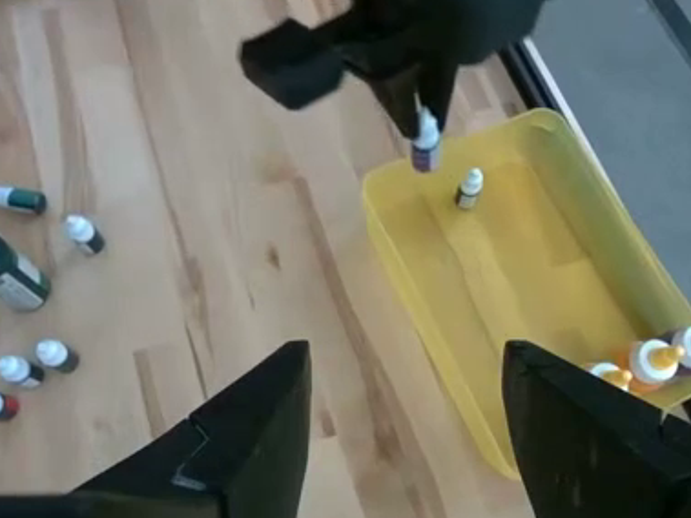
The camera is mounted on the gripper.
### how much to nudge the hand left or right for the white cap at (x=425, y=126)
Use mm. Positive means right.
+27

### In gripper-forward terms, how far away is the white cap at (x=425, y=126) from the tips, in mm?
280

